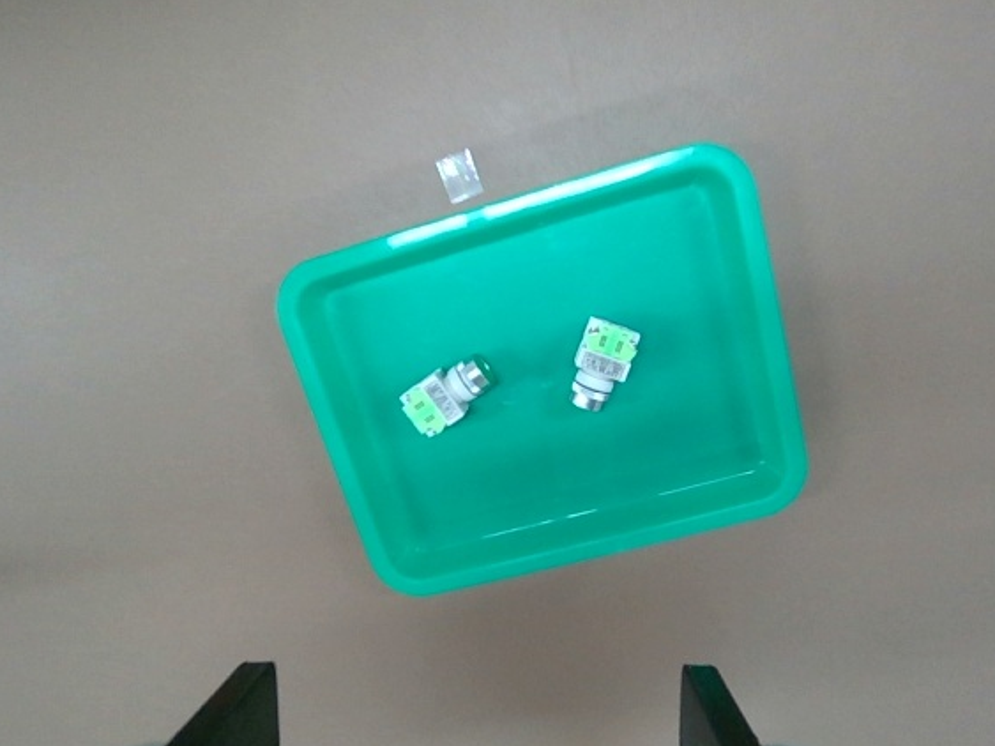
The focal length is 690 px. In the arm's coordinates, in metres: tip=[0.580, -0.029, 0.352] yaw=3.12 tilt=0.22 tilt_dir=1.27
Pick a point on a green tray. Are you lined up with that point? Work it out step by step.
Green tray: at (651, 244)
Spot straight below the gripper: (540, 360)
Error right in the image ≈ 0.079 m
Error up in the image ≈ 0.083 m
Image right, in the arm's axes = (cos(yaw), sin(yaw)) = (cos(3.12), sin(3.12)) = (-1.000, 0.022)
Image up, in the arm's axes = (-sin(yaw), cos(yaw)) = (-0.022, -1.000)
Move = error right · image right + error up · image up = 0.079 · (-1.000, 0.022) + 0.083 · (-0.022, -1.000) = (-0.081, -0.081) m
Target = tip + move = (0.580, -0.029) + (-0.081, -0.081) = (0.499, -0.110) m
Distance to move = √((-0.081)² + (-0.081)²) = 0.115 m
Lined up (within 0.02 m)? 0.115 ≥ 0.02, so no
